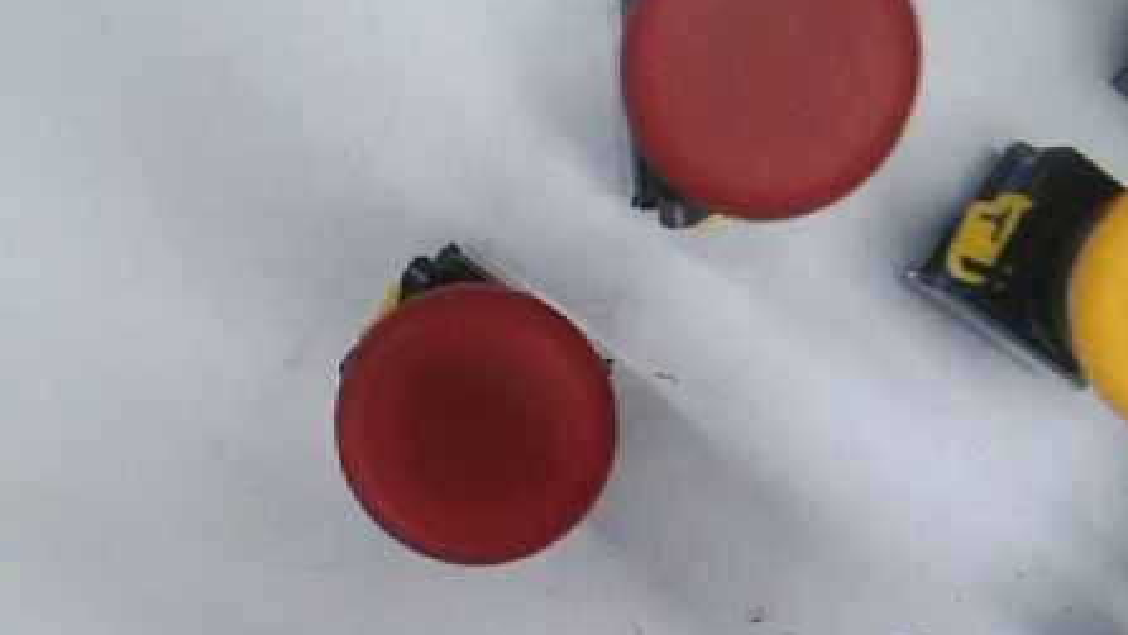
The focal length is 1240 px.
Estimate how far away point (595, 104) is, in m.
0.229
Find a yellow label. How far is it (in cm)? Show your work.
Pixel: (987, 226)
Edges: (957, 279), (1009, 192)
Size in pixels = √((1009 − 957)² + (279 − 192)²) = 101 px
True size ≈ 1.6 cm
Depth = focal length × true size / size in pixels = 1240 × 1.6 / 101 = 19.6 cm
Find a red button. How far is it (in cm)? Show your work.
Pixel: (775, 54)
Edges: (623, 77), (916, 77)
Size in pixels = 916 − 623 = 293 px
True size ≈ 3.7 cm
Depth = focal length × true size / size in pixels = 1240 × 3.7 / 293 = 15.7 cm
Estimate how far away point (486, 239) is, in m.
0.234
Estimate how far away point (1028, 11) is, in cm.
22.8
